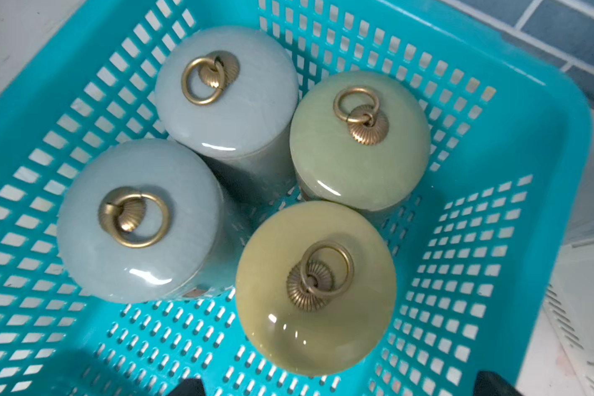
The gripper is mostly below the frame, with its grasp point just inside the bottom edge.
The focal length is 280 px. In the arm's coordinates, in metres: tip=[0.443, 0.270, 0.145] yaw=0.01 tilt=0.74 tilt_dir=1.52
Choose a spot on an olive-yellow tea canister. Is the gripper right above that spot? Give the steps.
Olive-yellow tea canister: pixel (313, 326)
Spot straight below the gripper: (327, 363)
Gap right in the picture ≈ -0.007 m
Gap up in the picture ≈ 0.014 m
Picture right, in the arm's axes = (cos(yaw), sin(yaw)) = (cos(0.01), sin(0.01)) = (1.000, 0.010)
Picture up, in the arm's axes = (-sin(yaw), cos(yaw)) = (-0.010, 1.000)
Move = gap right × picture right + gap up × picture up = -0.007 × (1.000, 0.010) + 0.014 × (-0.010, 1.000) = (-0.007, 0.014) m
New position = tip + move = (0.443, 0.270) + (-0.007, 0.014) = (0.436, 0.284) m
Distance to move = √((-0.007)² + 0.014²) = 0.016 m
Lined up (within 0.02 m)? 0.016 < 0.02, so yes
